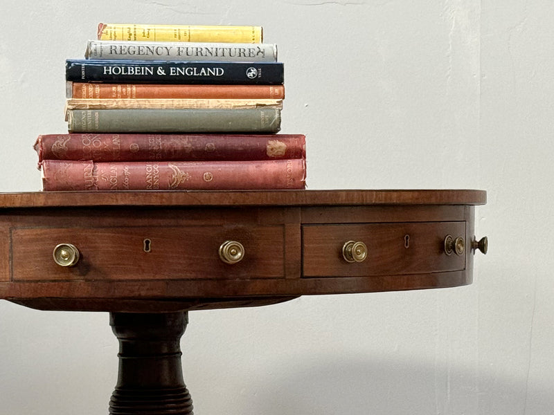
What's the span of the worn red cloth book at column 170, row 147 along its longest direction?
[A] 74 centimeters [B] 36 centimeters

B

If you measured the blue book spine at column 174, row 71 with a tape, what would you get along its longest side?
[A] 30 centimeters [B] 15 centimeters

A

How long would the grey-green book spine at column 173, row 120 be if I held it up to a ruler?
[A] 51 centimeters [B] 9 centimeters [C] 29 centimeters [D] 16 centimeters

C

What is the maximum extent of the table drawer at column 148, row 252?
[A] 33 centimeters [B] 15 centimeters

A

